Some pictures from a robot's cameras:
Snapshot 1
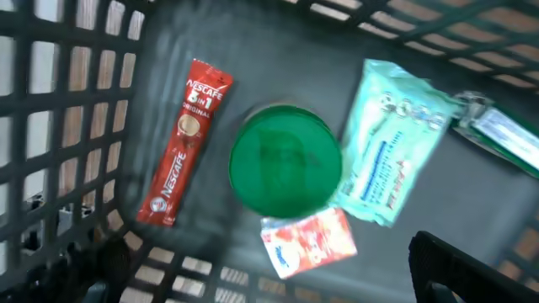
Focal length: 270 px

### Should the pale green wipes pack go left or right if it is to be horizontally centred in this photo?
left

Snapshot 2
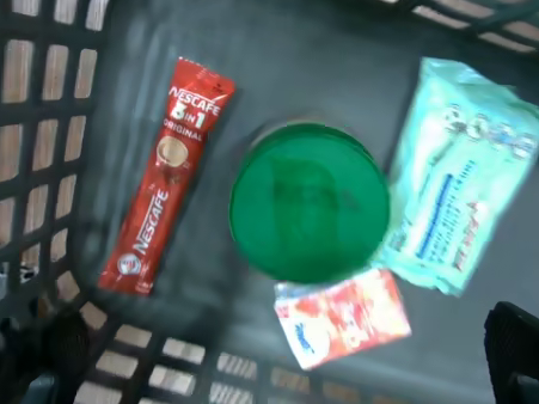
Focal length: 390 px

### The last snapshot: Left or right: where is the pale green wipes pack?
right

